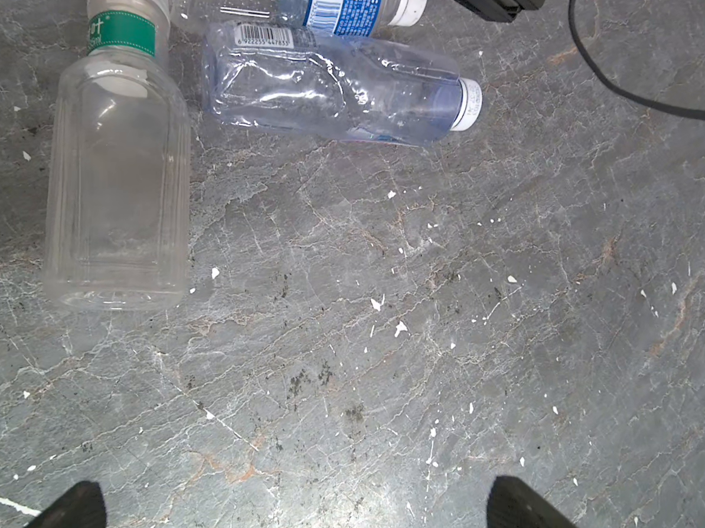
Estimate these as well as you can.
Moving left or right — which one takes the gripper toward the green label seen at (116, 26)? left
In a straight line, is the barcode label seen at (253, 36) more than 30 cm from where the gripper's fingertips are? no
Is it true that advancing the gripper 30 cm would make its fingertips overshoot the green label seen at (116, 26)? yes
